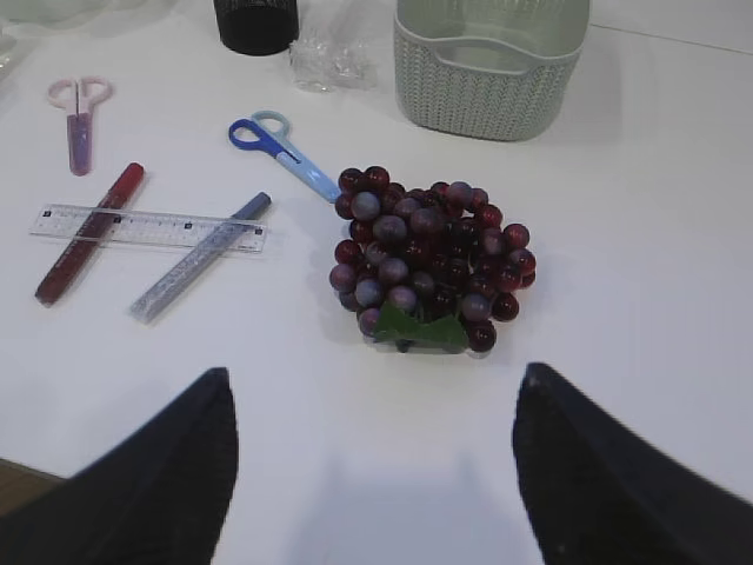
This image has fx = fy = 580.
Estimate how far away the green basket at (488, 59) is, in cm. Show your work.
True span ≈ 13.9 cm
Edge pixels: (395, 71), (572, 71)
Apparent span = 572 - 395 = 177 px
Distance from the camera = focal length * true span / apparent span = 580 * 13.9 / 177 = 45.5 cm
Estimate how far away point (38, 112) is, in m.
0.501
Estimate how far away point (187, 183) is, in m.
0.459
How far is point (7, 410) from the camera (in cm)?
34.1
